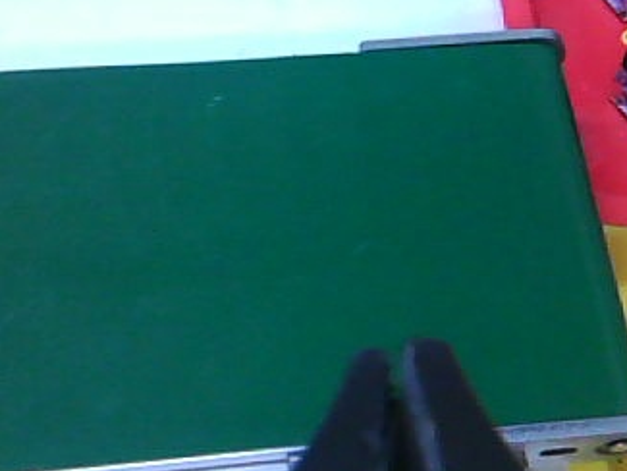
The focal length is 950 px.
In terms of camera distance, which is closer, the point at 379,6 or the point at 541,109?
the point at 541,109

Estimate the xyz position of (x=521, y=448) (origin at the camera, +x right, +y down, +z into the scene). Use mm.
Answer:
(63, 64, 288)

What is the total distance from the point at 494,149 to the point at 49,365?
6.41 inches

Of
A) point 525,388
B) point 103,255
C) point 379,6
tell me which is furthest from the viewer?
point 379,6

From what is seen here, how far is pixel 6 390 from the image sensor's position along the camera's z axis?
0.298 m

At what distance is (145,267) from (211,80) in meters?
0.078

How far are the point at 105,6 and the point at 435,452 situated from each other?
414mm

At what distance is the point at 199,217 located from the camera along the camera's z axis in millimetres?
324

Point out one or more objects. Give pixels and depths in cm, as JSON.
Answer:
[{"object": "green belt", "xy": [170, 249], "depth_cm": 31.9}]

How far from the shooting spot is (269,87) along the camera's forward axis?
1.147 feet

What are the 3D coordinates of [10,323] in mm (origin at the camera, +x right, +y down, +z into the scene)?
(-93, 27, 309)

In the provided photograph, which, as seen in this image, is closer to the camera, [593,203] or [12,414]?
[12,414]

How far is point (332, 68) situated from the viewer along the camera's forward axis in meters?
0.352

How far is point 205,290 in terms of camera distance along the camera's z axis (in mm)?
311

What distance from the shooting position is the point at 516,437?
11.19 inches

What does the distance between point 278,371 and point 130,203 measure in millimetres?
80

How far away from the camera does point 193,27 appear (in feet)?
1.496

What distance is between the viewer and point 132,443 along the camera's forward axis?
289 mm
